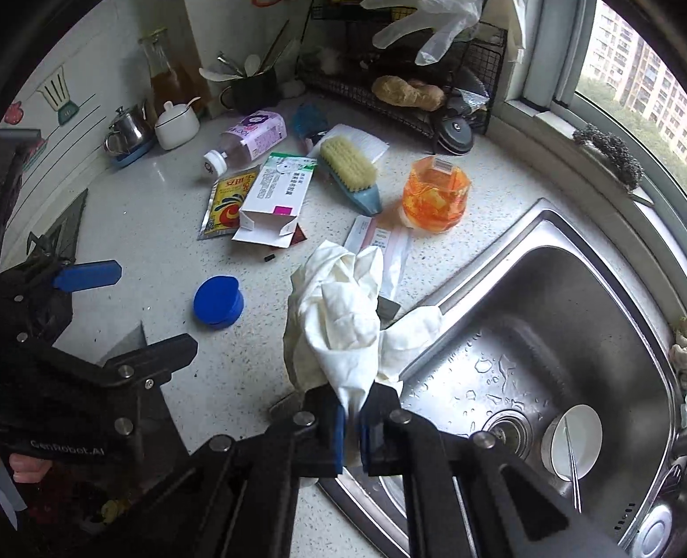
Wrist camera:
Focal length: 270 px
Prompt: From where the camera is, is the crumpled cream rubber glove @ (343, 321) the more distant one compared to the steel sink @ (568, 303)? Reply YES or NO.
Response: NO

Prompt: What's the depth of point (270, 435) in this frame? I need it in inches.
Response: The depth is 2.5 inches.

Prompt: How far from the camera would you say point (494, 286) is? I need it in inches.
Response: It's 8.9 inches away.

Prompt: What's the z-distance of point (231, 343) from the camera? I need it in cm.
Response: I'd estimate 20.4 centimeters.

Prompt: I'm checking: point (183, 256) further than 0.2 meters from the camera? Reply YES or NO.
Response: YES

